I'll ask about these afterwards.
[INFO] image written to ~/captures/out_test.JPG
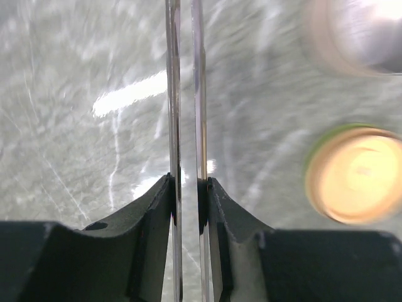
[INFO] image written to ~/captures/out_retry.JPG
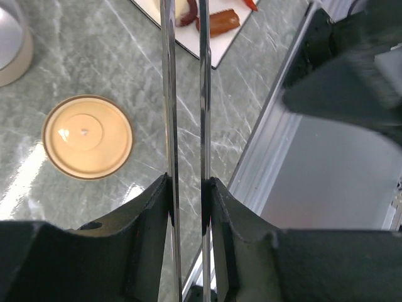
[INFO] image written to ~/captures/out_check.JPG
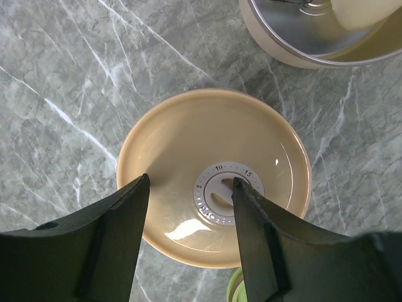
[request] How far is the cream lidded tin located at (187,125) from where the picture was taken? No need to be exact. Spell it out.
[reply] five inches
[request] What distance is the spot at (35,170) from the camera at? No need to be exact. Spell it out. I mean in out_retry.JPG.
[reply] thirteen inches
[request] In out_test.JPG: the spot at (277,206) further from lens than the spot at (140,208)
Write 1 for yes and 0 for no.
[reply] 1
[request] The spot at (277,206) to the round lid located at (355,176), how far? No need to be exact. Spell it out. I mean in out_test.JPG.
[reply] four inches
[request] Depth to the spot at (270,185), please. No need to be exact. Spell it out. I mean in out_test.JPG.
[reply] twelve inches
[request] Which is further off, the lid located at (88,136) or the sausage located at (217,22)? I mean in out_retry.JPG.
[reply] the sausage
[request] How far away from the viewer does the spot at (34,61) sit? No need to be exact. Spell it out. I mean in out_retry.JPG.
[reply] twelve inches
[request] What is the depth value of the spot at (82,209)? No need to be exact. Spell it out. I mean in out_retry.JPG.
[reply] fourteen inches
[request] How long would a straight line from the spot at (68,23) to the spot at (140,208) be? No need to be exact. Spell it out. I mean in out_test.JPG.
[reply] nine inches
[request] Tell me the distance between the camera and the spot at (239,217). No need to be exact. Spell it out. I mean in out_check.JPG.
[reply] five inches
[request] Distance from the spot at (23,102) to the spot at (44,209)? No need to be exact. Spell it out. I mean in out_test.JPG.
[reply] five inches
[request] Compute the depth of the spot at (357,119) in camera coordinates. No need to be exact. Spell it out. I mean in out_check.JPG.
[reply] eight inches
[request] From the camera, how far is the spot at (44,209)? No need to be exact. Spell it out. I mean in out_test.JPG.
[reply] eleven inches
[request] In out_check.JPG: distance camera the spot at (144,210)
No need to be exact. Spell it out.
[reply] five inches
